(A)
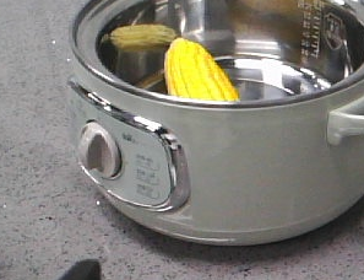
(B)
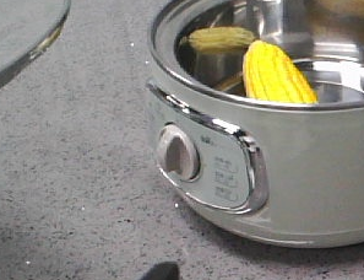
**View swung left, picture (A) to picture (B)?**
yes

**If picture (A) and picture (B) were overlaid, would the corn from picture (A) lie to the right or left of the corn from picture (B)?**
left

